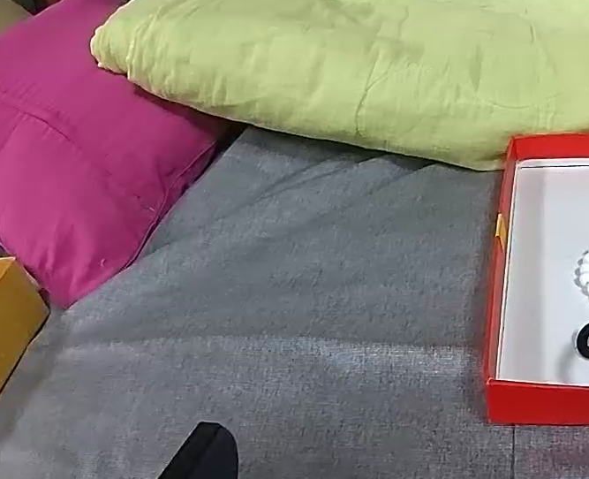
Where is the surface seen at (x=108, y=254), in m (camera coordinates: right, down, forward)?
(-0.165, 0.011, 0.457)

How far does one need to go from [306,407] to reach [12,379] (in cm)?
26.8

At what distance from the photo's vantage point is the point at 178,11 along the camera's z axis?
488 mm

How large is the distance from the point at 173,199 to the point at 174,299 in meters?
0.155

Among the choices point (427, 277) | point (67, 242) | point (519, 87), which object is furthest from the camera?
point (67, 242)

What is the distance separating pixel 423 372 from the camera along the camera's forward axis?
0.905 feet

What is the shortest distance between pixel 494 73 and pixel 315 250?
210mm

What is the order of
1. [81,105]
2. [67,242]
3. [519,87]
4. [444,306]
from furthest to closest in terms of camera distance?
[81,105], [67,242], [519,87], [444,306]

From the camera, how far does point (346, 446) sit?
9.86 inches

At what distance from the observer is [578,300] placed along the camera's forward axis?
0.899 ft

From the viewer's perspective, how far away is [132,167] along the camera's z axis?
499 mm

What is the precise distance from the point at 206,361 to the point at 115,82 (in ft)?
1.074

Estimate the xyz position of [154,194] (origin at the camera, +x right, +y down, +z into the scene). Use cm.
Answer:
(-13.5, -4.3, 50.8)

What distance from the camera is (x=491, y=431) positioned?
23.1 cm

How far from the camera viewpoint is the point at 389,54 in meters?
0.440

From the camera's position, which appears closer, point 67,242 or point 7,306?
point 7,306

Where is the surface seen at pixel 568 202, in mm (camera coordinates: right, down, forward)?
(195, -29, 354)

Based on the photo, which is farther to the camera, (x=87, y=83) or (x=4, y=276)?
(x=87, y=83)

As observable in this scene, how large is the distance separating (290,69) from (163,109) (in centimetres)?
14.6

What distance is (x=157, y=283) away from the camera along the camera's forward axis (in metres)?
0.420

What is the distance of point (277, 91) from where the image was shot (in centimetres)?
45.7

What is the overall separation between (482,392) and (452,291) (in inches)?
3.28

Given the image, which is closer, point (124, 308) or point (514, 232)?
point (514, 232)
